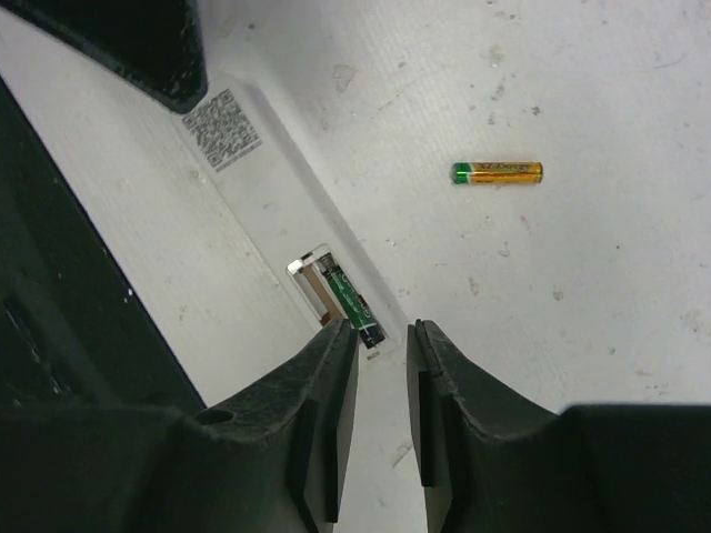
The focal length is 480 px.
> What's the camera's distance to the spot at (296, 290) (inches)?
9.1
> please estimate depth for the spot at (272, 238)
[inches]
8.9
> Along the viewing direction, how far away is the spot at (362, 308) (inches)?
9.0
> Is the spot at (432, 376) or the spot at (617, 234) the nearer one?
spot at (432, 376)
> Can you estimate how far the spot at (617, 234) is from the spot at (362, 308) (inches)?
5.3
> distance from camera to the spot at (24, 128) (inches)?
9.7
> Estimate how far the spot at (296, 290) lies from the spot at (432, 376) in the physical scene. [inches]
5.5
